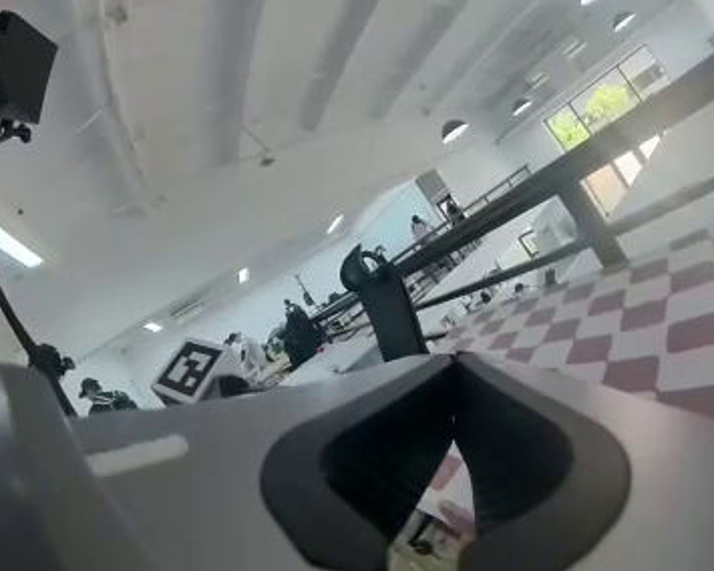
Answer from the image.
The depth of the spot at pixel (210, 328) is six hundred eighteen centimetres.
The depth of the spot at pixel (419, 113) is five hundred fifty-five centimetres.
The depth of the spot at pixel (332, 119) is five hundred two centimetres.
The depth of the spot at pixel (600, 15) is three hundred three centimetres.
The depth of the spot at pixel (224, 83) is three hundred forty-two centimetres.
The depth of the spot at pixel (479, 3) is three hundred twelve centimetres.
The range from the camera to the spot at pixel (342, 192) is five hundred thirty-two centimetres.
